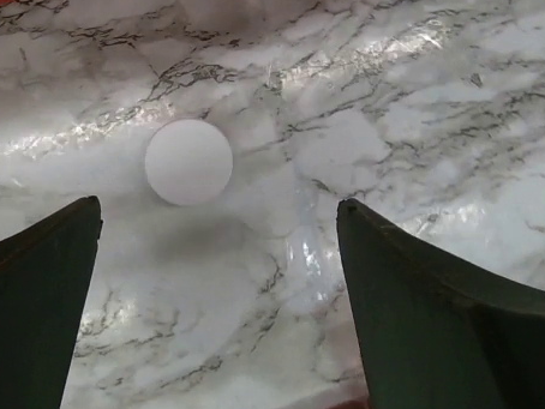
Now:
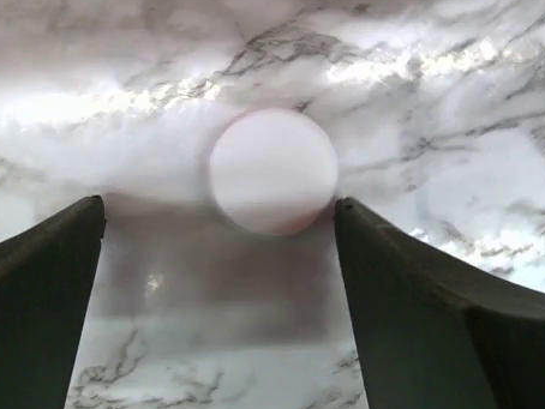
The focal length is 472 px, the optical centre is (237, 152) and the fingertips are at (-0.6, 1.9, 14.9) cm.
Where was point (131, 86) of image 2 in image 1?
[82, 119]
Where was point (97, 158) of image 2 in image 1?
[65, 172]
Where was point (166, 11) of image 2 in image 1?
[99, 63]
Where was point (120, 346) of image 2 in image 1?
[101, 305]
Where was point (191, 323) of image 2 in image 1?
[150, 279]
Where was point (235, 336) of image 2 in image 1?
[183, 283]
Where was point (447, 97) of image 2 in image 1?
[302, 94]
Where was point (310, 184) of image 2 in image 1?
[217, 166]
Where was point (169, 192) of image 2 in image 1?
[120, 187]
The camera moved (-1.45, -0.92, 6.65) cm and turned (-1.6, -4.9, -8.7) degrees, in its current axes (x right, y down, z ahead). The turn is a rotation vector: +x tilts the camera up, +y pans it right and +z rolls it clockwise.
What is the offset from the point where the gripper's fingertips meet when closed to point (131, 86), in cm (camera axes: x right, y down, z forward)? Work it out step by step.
In image 1: (82, 119)
Lens distortion: small
Corrected for the turn = (82, 119) rotated by (1.6, 4.9, 8.7) degrees = (133, 87)
Parallax in x = 133 - 131 = 2 px, too small to triangulate
Depth ≈ 15.1 cm
Right of the camera = (x - centre x) * depth / focal length = (131 - 237) * 15.1 / 472 = -3.4 cm
Down from the camera = (y - centre y) * depth / focal length = (86 - 152) * 15.1 / 472 = -2.1 cm
From the fingertips = (right, down, depth) - fingertips = (-3.4, -2.1, 15.1) - (-0.6, 1.9, 14.9) = (-2.8, -4.0, 0.2) cm
If I closed now, would that point be between the fingertips? no
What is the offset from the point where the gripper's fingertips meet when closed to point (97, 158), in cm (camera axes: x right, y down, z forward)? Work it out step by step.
In image 1: (65, 172)
Lens distortion: small
Corrected for the turn = (65, 172) rotated by (1.6, 4.9, 8.7) degrees = (109, 136)
Parallax in y = 136 - 158 = -22 px
Pixels from centre = 136 - 152 = -16 px
Depth = (focal length * move down - pixels from centre * move ahead) / parallax = (472 * (-0.92) - (-16) * 6.65) / (-22) = (-434.24 - (-106.4)) / (-22) = -327.84 / (-22) = 14.9 cm
Right of the camera = (x - centre x) * depth / focal length = (97 - 237) * 14.9 / 472 = -4.4 cm
Down from the camera = (y - centre y) * depth / focal length = (158 - 152) * 14.9 / 472 = 0.2 cm
From the fingertips = (right, down, depth) - fingertips = (-4.4, 0.2, 14.9) - (-0.6, 1.9, 14.9) = (-3.8, -1.7, 0.0) cm
If I closed now, would that point be between the fingertips? maybe
